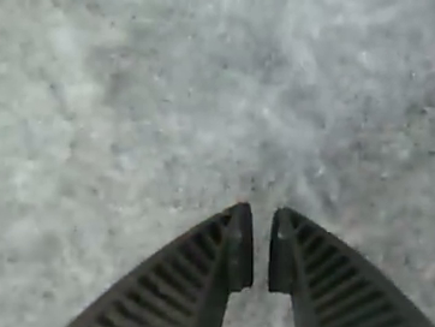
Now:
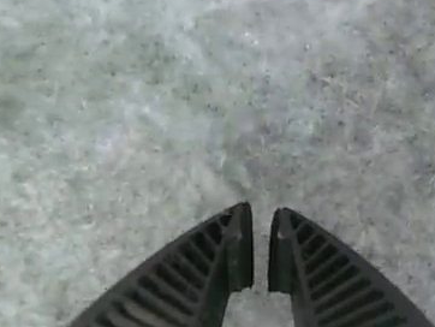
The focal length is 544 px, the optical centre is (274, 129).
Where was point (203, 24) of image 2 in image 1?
[325, 36]
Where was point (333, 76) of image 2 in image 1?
[433, 108]
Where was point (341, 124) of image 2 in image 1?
[432, 155]
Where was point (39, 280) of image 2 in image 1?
[118, 252]
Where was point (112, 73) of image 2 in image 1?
[224, 66]
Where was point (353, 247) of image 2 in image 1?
[422, 276]
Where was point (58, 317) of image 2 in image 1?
hidden
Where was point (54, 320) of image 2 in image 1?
hidden
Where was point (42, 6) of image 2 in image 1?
out of view
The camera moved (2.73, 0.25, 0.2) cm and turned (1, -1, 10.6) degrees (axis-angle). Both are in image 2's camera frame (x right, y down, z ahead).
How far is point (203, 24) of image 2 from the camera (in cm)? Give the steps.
Same point in image 1: (325, 36)
Lens distortion: small
Corrected for the turn = (325, 36) rotated by (-1, 1, -10.6) degrees = (317, 37)
Shift in x = 317 − 203 = 114 px
Pixels from centre = 317 − 274 = 43 px
Depth = (focal length × move right − pixels from centre × move ahead) ÷ shift = (544 × 2.73 − 43 × 0.2) ÷ 114 = (1485.12 − 8.6) ÷ 114 = 1476.52 ÷ 114 = 13.0 cm
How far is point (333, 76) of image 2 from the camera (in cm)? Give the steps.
Same point in image 1: (433, 108)
Lens distortion: small
Corrected for the turn = (433, 108) rotated by (-1, 1, -10.6) degrees = (437, 87)
Shift in x = 437 − 333 = 104 px
Pixels from centre = 437 − 274 = 163 px
Depth = (focal length × move right − pixels from centre × move ahead) ÷ shift = (544 × 2.73 − 163 × 0.2) ÷ 104 = (1485.12 − 32.6) ÷ 104 = 1452.52 ÷ 104 = 14.0 cm
